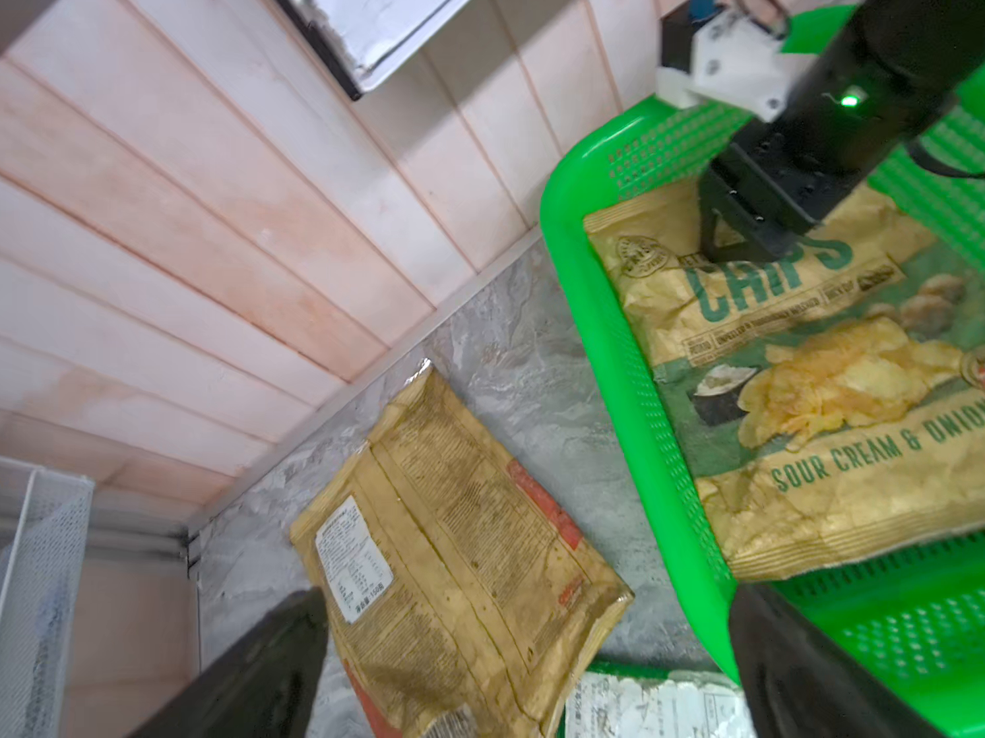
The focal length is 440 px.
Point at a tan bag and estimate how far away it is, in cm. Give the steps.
Pixel: (476, 599)
Edge pixels: (350, 675), (548, 495)
Apparent span = √((548 − 350)² + (675 − 495)²) = 268 px
True span ≈ 19.5 cm
Depth = focal length × true span ÷ apparent span = 440 × 19.5 ÷ 268 = 32.0 cm
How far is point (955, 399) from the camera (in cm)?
22.9
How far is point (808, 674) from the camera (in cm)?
6.9
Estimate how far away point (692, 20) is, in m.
0.259
